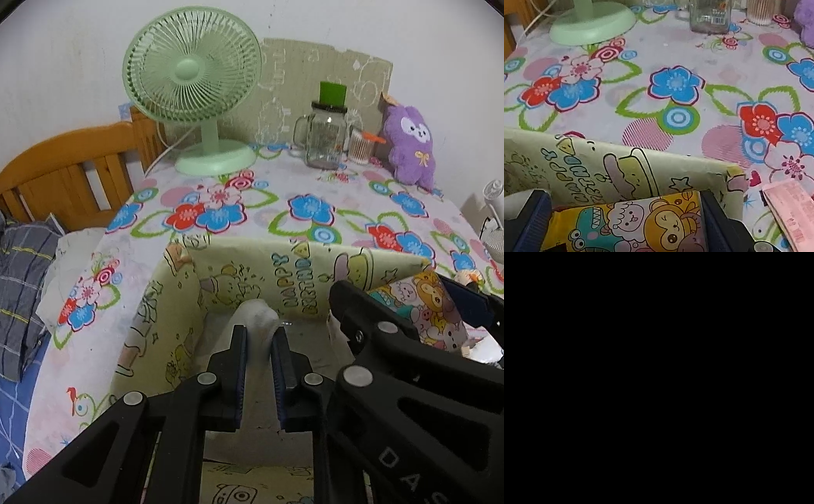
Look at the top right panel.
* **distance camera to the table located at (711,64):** 38 centimeters
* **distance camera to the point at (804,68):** 37 centimeters
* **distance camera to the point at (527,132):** 16 centimeters
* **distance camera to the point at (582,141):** 15 centimeters
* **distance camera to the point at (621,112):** 31 centimeters
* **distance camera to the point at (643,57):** 40 centimeters
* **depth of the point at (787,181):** 24 centimeters
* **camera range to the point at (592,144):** 15 centimeters
